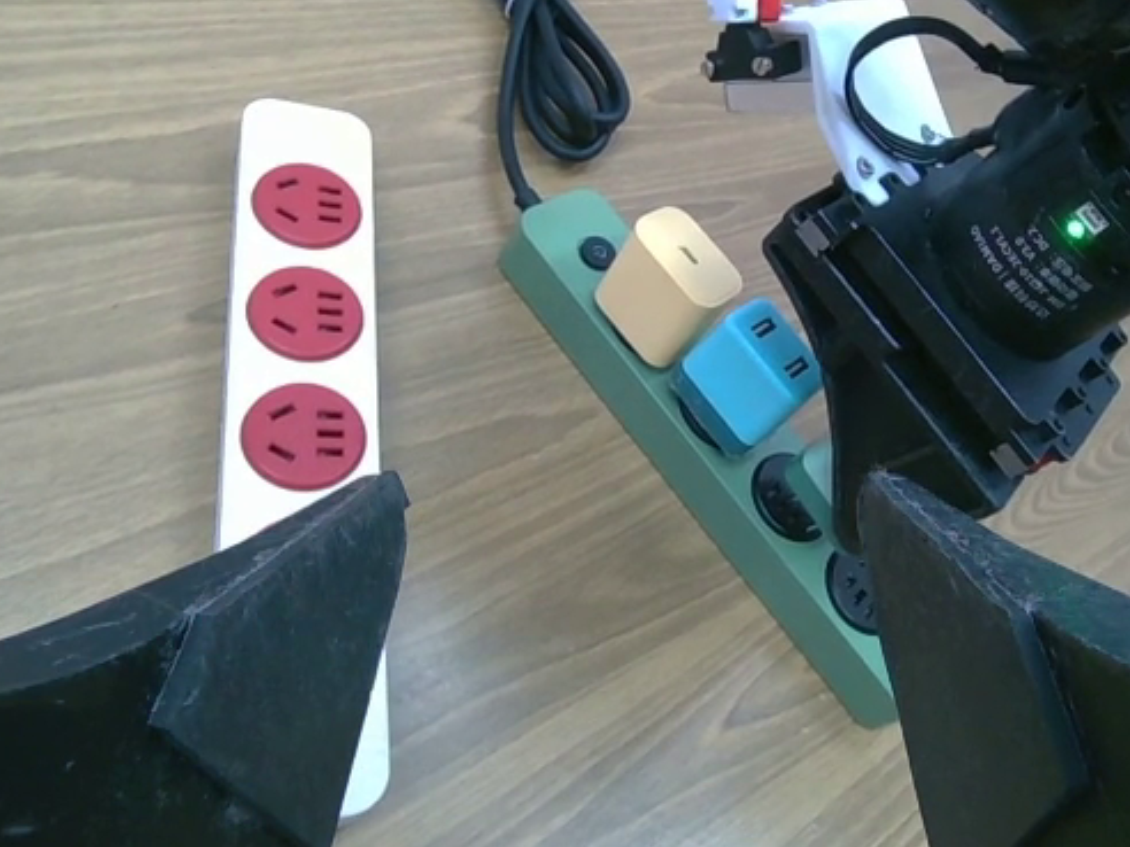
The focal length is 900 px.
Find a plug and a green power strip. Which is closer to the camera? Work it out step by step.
Plug: at (749, 373), depth ≈ 31.2 cm
Green power strip: at (540, 262), depth ≈ 35.6 cm
Comparison: 31.2 < 35.6
Closer: plug
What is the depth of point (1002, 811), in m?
0.09
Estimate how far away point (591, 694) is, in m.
0.31
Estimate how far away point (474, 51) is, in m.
0.43
